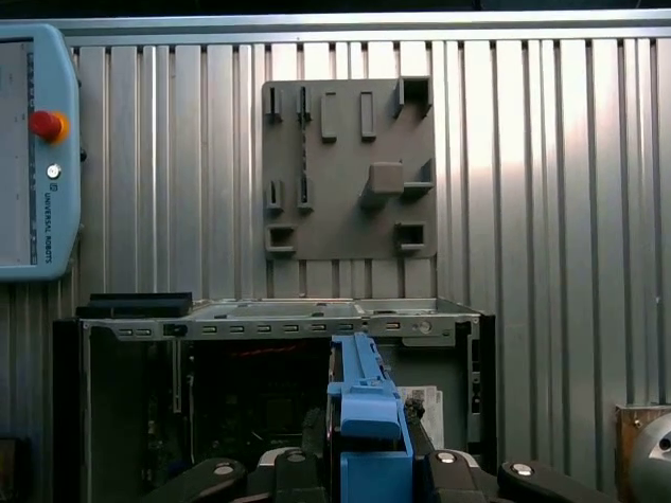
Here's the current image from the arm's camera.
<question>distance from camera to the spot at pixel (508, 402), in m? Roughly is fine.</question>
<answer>0.50</answer>
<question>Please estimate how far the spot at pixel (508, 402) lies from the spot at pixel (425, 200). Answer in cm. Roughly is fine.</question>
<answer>27</answer>
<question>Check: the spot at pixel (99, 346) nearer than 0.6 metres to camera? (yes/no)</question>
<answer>yes</answer>
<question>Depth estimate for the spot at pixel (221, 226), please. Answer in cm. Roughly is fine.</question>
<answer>51</answer>
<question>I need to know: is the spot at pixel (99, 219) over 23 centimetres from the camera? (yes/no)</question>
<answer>yes</answer>
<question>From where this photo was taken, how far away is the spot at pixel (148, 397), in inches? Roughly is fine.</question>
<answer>19</answer>
